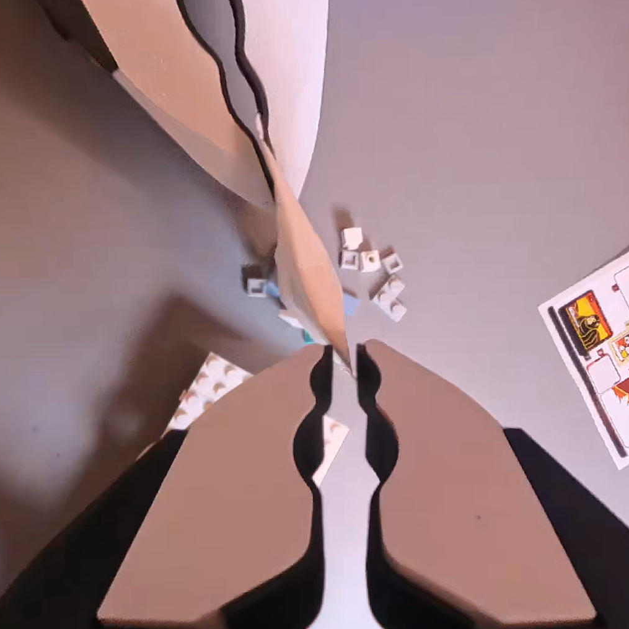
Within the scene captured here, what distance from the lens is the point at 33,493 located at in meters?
0.20

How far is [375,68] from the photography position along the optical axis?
9.99 inches

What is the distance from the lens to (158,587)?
0.06 m

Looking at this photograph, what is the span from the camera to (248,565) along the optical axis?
0.07 meters

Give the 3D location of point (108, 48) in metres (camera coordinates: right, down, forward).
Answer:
(-0.052, -0.066, 0.142)

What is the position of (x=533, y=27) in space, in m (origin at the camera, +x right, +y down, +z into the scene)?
(0.115, -0.144, 0.272)

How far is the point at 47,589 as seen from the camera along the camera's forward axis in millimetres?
65

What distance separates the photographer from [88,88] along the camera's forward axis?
0.23m

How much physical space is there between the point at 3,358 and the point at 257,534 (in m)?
0.18

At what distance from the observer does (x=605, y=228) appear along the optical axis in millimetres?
264

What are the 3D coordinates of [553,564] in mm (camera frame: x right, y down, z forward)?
(34, 35, 64)

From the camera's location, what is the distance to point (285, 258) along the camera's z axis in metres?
0.16

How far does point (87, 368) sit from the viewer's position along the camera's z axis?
212mm
